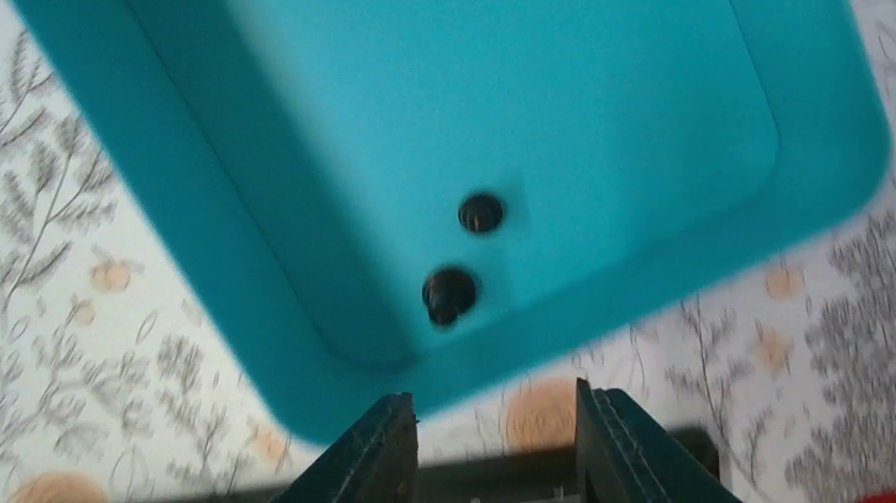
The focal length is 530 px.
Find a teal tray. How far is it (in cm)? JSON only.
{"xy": [329, 79], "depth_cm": 18.3}
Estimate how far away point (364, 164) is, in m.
0.188
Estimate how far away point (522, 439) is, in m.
0.213
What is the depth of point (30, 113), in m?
0.185
